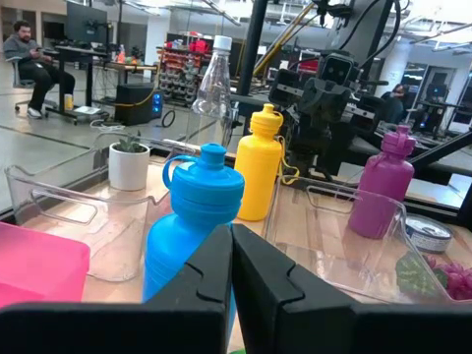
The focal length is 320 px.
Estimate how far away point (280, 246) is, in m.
0.484
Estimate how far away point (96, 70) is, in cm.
497.0
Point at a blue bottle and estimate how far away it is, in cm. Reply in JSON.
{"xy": [205, 186], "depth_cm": 18.4}
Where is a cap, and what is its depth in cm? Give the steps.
Position in the image: (399, 143)
Edges: (396, 154), (402, 125)
Apparent span = sqrt((402 - 396)^2 + (154 - 125)^2) = 30 px
Actual span ≈ 4.9 cm
Distance from the camera = focal length * actual span / apparent span = 320 * 4.9 / 30 = 52.3 cm
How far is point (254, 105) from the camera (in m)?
1.095
